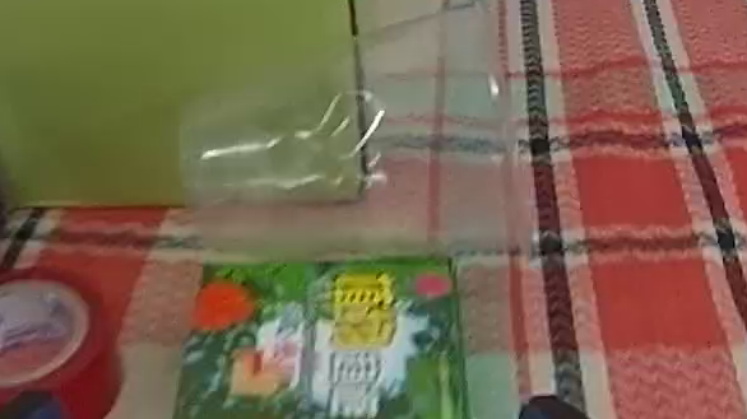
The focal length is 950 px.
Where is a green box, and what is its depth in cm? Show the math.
Position in the image: (323, 377)
Opposite edges: (179, 379), (464, 377)
Apparent span = √((464 − 179)² + (379 − 377)²) = 285 px
Physical span ≈ 6.0 cm
Depth = focal length × physical span / apparent span = 950 × 6.0 / 285 = 20.0 cm
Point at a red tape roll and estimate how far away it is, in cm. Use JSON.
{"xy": [26, 331], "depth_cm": 21.5}
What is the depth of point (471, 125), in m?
0.304
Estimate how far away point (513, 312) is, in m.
0.232
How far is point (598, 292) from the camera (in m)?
0.234
